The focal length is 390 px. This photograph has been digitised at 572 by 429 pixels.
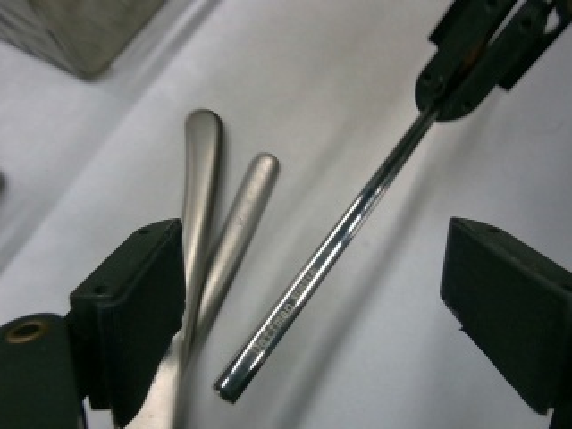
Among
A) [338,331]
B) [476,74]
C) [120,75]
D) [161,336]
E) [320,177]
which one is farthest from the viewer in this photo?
[120,75]

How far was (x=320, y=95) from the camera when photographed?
0.642 ft

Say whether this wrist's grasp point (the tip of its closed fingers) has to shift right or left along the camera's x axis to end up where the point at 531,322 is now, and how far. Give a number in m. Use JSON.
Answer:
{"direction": "right", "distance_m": 0.036}

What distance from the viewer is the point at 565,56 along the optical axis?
0.677ft

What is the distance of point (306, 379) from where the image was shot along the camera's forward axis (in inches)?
5.77

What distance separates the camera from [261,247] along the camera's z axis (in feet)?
0.55

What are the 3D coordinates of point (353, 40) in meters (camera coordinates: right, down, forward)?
(0.036, -0.094, 0.209)

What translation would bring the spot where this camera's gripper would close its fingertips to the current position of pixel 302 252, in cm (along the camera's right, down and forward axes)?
(-0.2, 0.9, 5.2)

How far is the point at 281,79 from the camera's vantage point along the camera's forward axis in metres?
0.20

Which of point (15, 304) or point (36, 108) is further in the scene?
point (36, 108)

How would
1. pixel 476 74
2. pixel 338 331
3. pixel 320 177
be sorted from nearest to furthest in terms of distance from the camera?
1. pixel 476 74
2. pixel 338 331
3. pixel 320 177

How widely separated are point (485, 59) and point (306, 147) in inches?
3.40

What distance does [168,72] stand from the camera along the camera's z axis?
0.658 ft

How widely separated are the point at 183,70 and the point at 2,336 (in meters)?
0.17

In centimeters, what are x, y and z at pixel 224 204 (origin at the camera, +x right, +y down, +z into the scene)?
(-2.7, -0.4, 17.3)

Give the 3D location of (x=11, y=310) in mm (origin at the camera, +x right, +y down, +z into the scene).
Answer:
(-111, 39, 155)

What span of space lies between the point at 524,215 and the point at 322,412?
12.1 centimetres

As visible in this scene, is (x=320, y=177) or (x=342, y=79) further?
(x=342, y=79)

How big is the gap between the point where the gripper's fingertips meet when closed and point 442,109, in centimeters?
6.4

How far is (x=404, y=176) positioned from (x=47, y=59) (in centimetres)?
18.9

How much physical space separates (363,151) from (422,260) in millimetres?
57

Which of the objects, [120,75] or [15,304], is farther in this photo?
[120,75]

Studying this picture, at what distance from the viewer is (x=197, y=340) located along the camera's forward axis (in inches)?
5.89

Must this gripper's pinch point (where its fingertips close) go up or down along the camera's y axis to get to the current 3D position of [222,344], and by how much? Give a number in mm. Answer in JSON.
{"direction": "down", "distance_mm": 43}

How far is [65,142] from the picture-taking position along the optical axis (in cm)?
18.4

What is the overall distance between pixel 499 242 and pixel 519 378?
0.089ft

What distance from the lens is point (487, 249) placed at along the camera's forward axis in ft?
0.27
